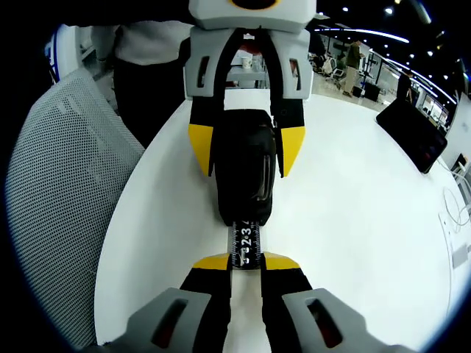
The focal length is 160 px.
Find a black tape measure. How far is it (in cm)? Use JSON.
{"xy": [246, 232], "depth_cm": 12.7}
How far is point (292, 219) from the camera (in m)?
0.144
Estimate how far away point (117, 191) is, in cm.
19.1
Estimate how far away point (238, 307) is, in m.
0.093
